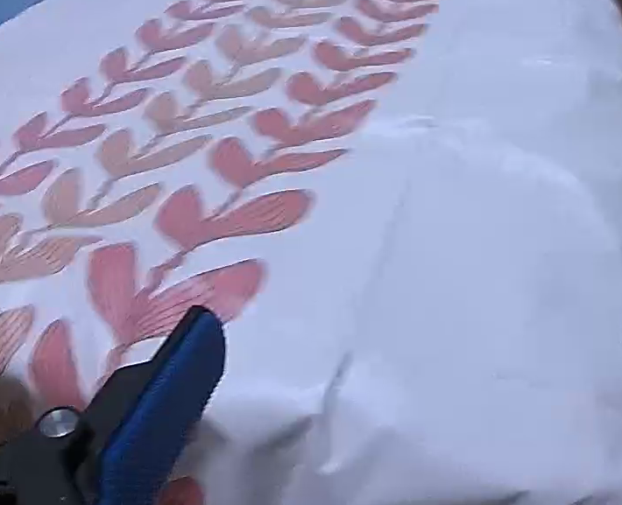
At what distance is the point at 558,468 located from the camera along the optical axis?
0.231 m

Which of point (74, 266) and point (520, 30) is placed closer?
point (74, 266)

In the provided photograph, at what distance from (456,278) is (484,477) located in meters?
0.122

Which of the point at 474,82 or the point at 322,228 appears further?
the point at 474,82

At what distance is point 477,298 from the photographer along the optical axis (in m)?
0.299

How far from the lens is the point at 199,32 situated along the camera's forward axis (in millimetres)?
582

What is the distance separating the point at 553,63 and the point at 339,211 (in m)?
0.324

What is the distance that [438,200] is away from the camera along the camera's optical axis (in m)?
0.360

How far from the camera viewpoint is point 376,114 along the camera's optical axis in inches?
17.57

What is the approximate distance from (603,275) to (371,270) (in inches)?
6.08

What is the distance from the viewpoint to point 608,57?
52.8cm

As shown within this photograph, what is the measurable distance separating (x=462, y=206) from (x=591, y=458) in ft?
0.617

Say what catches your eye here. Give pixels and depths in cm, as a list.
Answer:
- bed (338, 133): 42.4 cm

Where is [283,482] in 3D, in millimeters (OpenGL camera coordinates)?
(-17, -106, -234)

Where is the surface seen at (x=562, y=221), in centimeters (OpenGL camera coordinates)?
(17.4, 1.8, -34.6)

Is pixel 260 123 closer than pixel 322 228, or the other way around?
pixel 322 228

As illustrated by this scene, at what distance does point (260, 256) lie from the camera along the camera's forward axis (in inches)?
12.66

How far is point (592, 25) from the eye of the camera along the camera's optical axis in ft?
1.891
